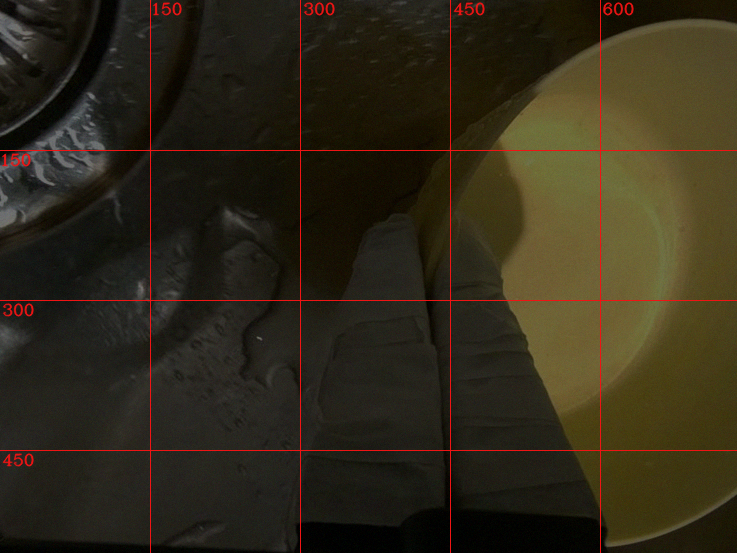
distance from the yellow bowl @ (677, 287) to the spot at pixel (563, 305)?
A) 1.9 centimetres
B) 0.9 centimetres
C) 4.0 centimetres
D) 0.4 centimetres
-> C
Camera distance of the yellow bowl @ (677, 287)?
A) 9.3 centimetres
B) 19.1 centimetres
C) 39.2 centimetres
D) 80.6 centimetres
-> B
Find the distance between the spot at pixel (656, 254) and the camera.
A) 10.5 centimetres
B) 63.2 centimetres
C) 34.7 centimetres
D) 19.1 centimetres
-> D
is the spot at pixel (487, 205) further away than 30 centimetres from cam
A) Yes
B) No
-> B
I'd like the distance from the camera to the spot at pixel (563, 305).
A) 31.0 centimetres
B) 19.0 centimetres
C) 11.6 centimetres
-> B
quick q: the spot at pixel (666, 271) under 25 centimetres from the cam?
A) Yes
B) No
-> A
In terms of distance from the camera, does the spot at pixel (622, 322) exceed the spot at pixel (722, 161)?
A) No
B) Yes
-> B
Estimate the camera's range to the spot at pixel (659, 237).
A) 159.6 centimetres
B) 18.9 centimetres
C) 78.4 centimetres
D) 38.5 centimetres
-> B
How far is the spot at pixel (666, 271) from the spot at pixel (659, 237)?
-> 1.2 centimetres.
